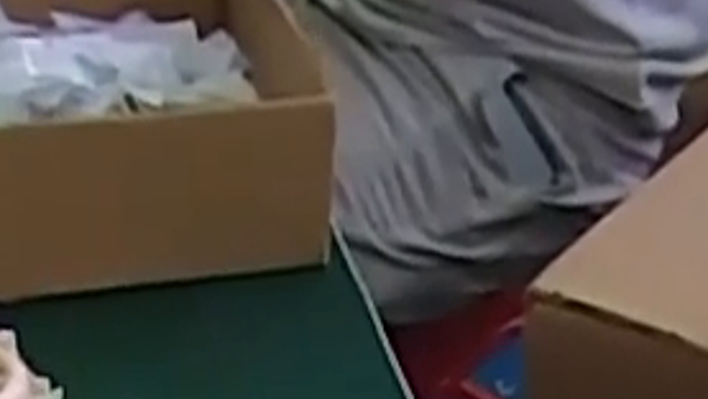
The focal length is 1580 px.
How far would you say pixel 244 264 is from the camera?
58.9cm

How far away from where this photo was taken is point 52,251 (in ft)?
1.832

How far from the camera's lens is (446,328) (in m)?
1.106

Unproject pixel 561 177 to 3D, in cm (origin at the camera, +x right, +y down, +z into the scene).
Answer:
(13.9, -1.4, 107.0)

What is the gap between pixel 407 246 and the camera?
1030 mm

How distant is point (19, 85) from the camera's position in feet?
1.990

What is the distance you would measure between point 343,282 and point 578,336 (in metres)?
0.092

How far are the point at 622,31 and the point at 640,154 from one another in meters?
0.102

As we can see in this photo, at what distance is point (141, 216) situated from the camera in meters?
0.557

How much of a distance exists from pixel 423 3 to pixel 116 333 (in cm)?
55.6

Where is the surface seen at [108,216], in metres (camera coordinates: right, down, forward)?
(-0.087, 0.006, 0.553)

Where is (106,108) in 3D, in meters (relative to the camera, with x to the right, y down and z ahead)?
(-0.099, -0.036, 0.627)

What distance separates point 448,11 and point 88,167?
558 millimetres

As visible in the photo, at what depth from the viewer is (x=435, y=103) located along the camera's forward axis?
103.3cm

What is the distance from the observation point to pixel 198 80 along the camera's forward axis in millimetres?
656

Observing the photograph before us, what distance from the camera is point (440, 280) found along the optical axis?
41.66 inches

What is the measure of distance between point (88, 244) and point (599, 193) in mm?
598

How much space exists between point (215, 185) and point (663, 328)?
0.182 m

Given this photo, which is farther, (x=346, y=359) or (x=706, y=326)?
(x=706, y=326)
